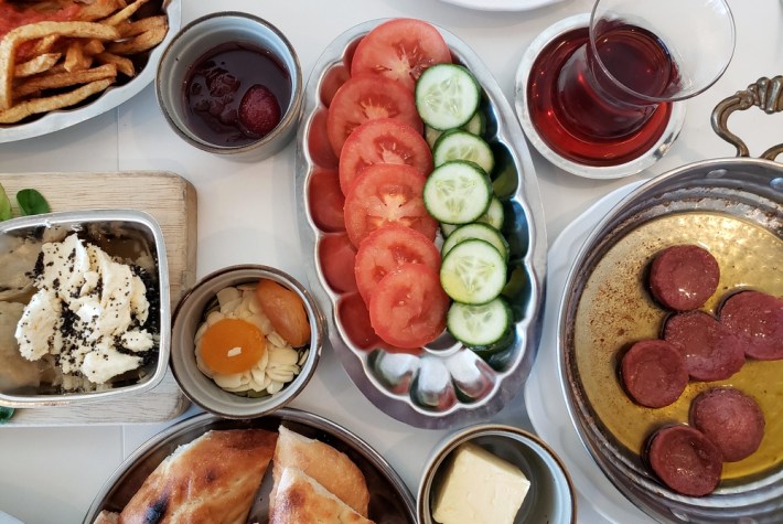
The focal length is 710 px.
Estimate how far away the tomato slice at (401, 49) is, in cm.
43.8
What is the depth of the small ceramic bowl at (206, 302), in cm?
41.5
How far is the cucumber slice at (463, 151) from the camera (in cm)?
42.2
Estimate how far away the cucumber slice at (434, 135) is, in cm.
44.1
